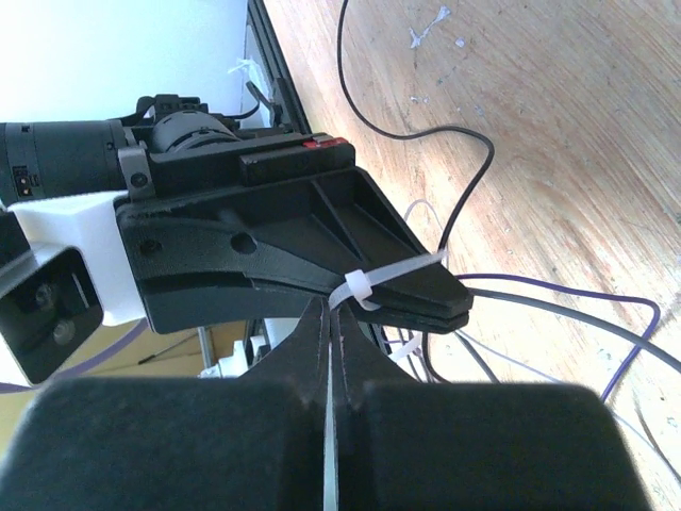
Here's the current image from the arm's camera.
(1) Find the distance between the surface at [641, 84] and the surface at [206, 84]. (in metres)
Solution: I get 0.726m.
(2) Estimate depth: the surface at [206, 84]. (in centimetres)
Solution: The camera is 73.3cm from the surface at [206, 84].
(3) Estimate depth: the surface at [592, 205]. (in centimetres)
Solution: The surface at [592, 205] sits about 16.5cm away.
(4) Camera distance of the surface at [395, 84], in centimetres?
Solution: Roughly 28.7cm.
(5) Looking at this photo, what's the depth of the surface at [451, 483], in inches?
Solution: About 1.2in.
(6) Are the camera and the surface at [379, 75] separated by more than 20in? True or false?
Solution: False.
